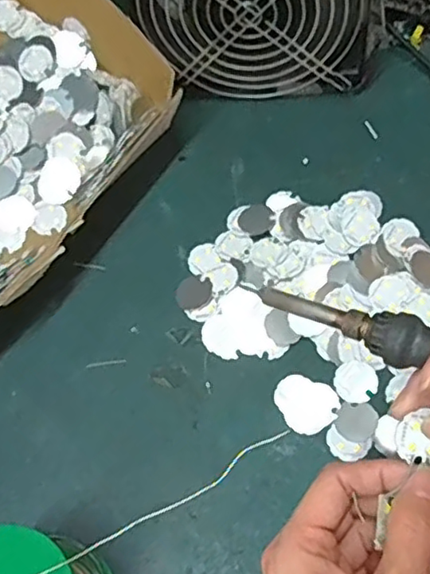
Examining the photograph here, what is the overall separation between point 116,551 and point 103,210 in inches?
8.75

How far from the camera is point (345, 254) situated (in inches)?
15.31

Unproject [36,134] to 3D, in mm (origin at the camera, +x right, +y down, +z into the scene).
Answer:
(-120, -102, 437)

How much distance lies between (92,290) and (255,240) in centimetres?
11.0

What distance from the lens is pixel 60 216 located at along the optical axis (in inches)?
17.01

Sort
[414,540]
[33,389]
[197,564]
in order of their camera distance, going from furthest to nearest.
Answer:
[33,389]
[197,564]
[414,540]

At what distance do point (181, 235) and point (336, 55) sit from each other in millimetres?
158

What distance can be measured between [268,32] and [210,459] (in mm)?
269

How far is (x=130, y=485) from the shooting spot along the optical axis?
34.4 cm

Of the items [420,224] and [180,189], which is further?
[180,189]

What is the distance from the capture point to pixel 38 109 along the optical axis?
44.0cm

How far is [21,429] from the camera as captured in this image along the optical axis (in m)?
0.37

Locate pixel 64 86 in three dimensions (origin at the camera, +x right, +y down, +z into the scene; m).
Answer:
(-0.101, -0.136, 0.442)

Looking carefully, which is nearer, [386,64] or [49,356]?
[49,356]

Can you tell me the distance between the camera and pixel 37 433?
0.37 meters

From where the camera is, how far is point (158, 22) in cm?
40.9

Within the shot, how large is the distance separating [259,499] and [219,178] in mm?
216

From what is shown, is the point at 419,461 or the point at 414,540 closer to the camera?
the point at 414,540

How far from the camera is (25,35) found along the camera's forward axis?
1.519 ft

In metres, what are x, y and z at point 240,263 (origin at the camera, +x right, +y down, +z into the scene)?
(0.016, -0.015, 0.397)

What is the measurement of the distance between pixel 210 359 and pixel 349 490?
14.0cm

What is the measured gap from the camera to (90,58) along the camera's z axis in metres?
0.46

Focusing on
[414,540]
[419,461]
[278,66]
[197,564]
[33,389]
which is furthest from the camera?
[278,66]
